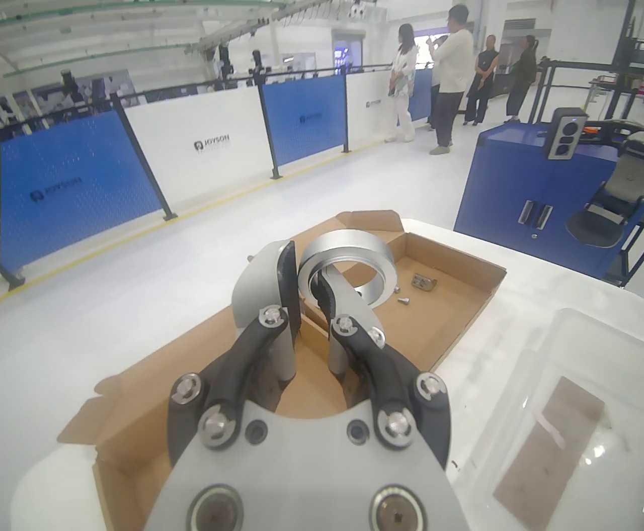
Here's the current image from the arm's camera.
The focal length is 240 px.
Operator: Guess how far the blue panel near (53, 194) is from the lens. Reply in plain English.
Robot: 198.1 centimeters from the camera.
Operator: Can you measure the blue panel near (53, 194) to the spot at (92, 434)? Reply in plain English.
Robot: Straight line: 277.5 centimeters.
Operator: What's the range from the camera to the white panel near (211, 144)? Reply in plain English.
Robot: Depth: 274.2 centimeters.
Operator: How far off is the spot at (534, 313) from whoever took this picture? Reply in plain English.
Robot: About 42.7 centimeters from the camera.
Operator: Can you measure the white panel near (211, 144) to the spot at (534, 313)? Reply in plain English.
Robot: It's about 317.1 centimeters.
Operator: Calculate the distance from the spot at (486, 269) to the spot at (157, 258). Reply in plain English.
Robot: It comes to 232.8 centimeters.
